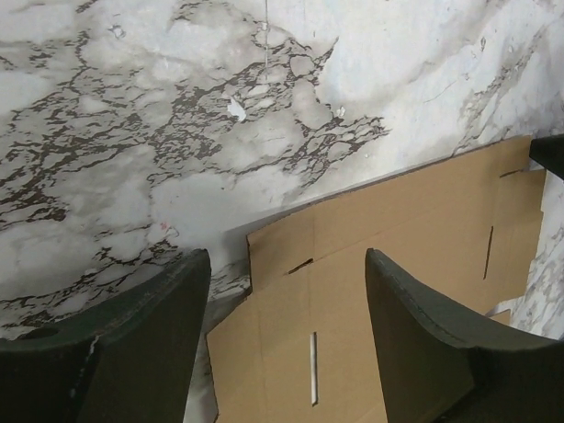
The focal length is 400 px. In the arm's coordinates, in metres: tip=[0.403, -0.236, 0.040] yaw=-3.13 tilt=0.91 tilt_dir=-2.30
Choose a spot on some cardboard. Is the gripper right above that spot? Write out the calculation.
Cardboard: pixel (451, 216)
Going straight down, the gripper lands at: (251, 242)
Offset right in the picture ≈ 0.162 m
Offset up in the picture ≈ -0.019 m, ignoring height (the point only appears above the landing spot because of the viewpoint)
Picture right, in the arm's axes = (cos(yaw), sin(yaw)) = (cos(-3.13), sin(-3.13)) = (-1.000, -0.012)
Picture up, in the arm's axes = (-sin(yaw), cos(yaw)) = (0.012, -1.000)
Move = offset right × picture right + offset up × picture up = 0.162 × (-1.000, -0.012) + (-0.019) × (0.012, -1.000) = (-0.162, 0.017) m
Target = tip + move = (0.403, -0.236) + (-0.162, 0.017) = (0.241, -0.219) m
Distance to move = √((-0.162)² + 0.017²) = 0.163 m
Lined up (within 0.02 m)? 0.163 ≥ 0.02, so no
